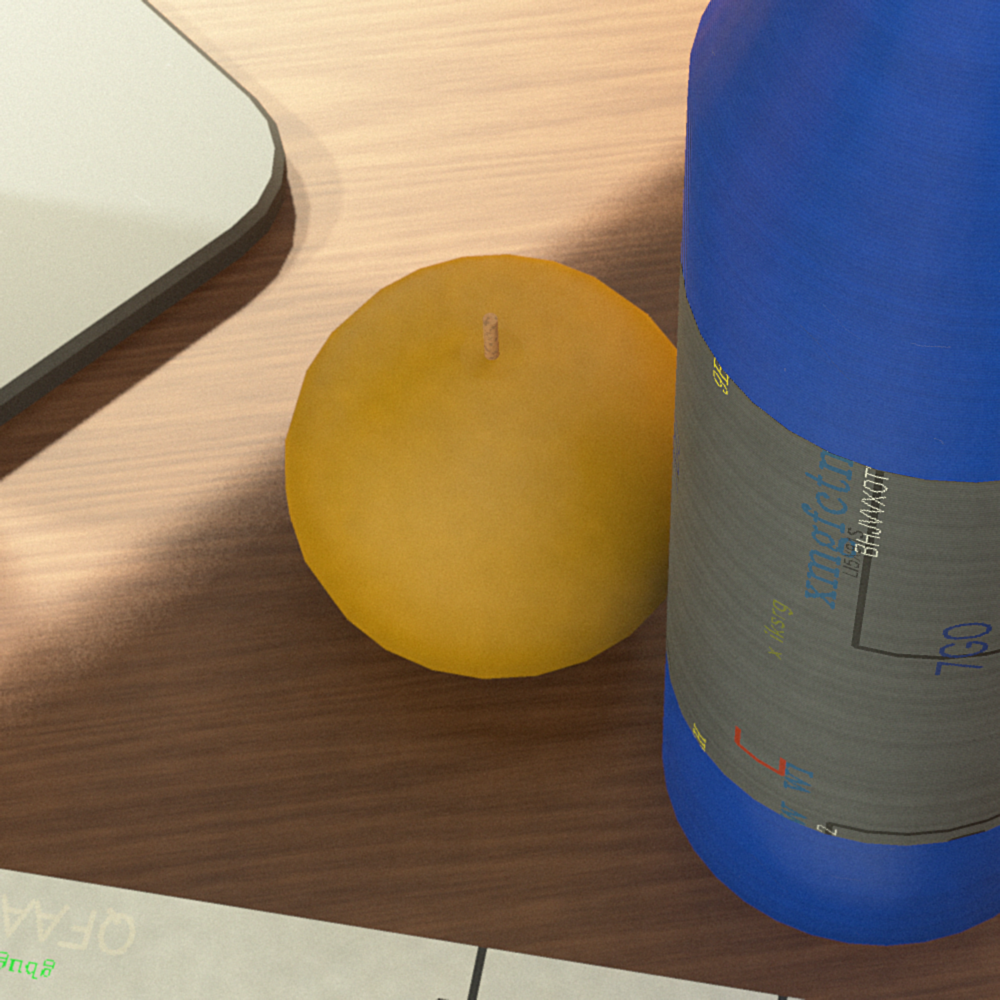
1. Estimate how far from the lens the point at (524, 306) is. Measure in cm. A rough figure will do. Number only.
52
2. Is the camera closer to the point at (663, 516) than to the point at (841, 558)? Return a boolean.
false
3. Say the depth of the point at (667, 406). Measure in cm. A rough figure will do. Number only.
53
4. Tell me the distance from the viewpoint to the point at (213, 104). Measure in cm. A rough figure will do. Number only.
63
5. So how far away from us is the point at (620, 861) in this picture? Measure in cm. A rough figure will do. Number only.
54
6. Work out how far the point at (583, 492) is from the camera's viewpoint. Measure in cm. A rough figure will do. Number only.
51
